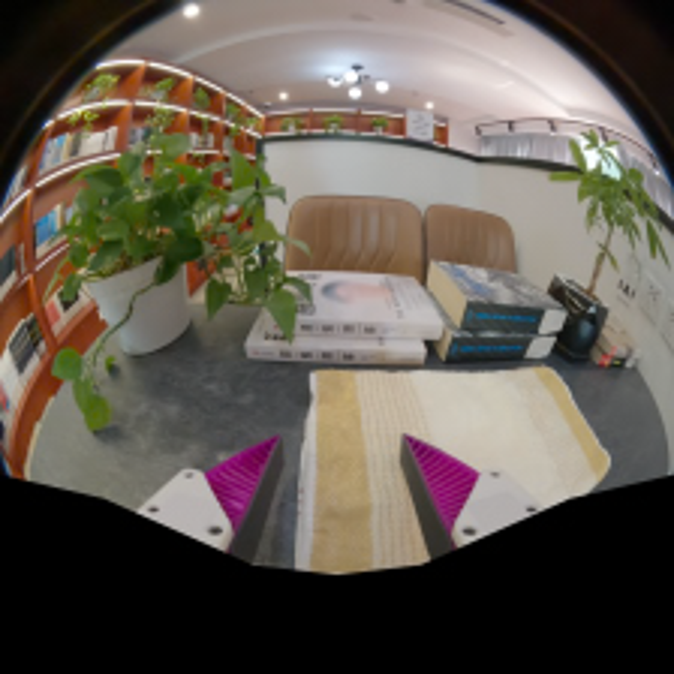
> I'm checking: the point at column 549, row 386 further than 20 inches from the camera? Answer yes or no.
No.
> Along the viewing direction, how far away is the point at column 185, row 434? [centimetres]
About 21.2 centimetres from the camera.
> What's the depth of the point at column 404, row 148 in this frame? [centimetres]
102.6 centimetres from the camera.
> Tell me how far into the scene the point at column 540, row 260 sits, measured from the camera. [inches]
The depth is 30.0 inches.
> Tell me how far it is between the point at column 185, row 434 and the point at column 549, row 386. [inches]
16.8 inches
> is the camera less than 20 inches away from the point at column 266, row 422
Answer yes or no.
Yes.
